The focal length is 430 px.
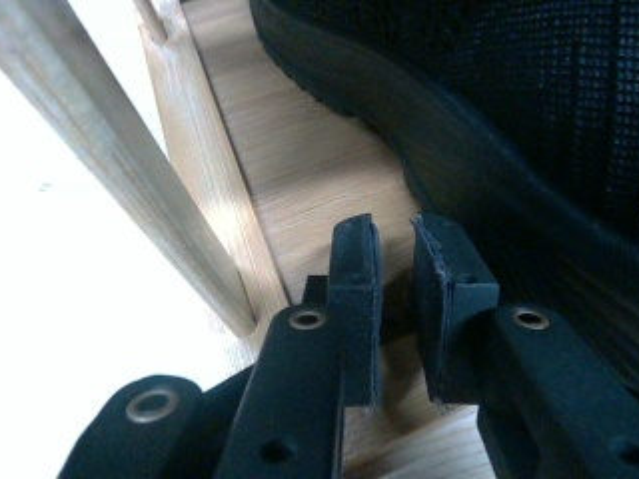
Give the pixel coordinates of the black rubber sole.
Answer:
(488,210)

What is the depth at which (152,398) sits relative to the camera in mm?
62

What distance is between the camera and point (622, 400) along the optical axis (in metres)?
0.053

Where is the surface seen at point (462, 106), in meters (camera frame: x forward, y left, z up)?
(0.112, -0.038, 0.035)

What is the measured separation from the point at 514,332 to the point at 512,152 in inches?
2.06

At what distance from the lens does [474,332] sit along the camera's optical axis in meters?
0.077

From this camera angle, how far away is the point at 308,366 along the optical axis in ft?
0.208

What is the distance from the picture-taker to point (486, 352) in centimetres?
7.5

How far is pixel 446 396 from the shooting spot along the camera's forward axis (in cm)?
8.1

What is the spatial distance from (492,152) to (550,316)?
49 millimetres

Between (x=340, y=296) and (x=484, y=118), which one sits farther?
(x=484, y=118)

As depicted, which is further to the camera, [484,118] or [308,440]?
[484,118]

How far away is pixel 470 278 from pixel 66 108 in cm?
7.4

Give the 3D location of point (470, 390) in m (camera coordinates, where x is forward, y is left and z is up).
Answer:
(0.081, -0.029, -0.029)

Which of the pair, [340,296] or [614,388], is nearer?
[614,388]

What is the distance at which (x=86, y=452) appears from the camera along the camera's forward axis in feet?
0.174

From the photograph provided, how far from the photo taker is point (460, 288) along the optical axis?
0.075 metres
